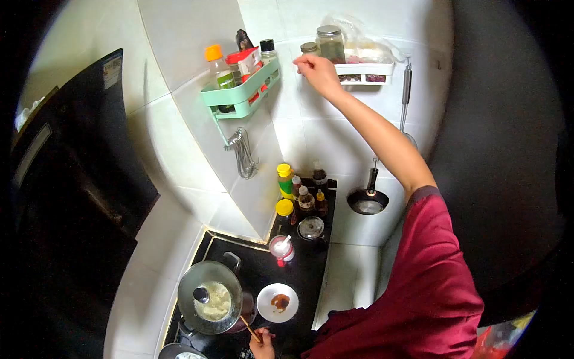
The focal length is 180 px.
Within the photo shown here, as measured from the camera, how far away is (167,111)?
0.990 ft

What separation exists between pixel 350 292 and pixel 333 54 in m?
1.46

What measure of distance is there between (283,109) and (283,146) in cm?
18.0

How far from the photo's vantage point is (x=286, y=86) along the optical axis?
1.947 ft

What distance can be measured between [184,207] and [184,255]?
0.697 feet

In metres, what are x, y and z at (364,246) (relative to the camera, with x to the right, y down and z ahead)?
(0.635, 0.606, 1.396)

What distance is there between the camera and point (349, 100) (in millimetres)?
302

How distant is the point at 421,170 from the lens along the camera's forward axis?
25.5 centimetres

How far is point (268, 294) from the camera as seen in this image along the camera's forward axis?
584mm

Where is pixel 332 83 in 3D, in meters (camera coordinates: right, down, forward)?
(0.078, -0.169, 0.305)

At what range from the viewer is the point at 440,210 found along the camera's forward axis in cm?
20.2

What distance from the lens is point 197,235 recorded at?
29.02 inches

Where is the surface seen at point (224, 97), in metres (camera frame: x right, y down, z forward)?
(-0.125, -0.148, 0.312)

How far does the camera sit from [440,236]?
6.75 inches

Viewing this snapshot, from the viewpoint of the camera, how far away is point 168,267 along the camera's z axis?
1.838 ft
